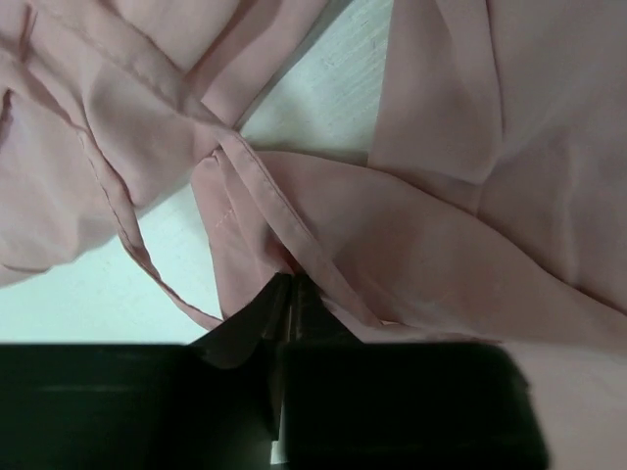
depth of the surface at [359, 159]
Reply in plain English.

The depth of the surface at [359, 159] is 143mm.

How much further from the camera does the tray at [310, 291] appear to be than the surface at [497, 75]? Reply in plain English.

I can't find the tray in this picture.

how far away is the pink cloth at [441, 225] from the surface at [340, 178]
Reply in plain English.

The estimated distance from the pink cloth at [441, 225] to the surface at [340, 178] is 41mm.

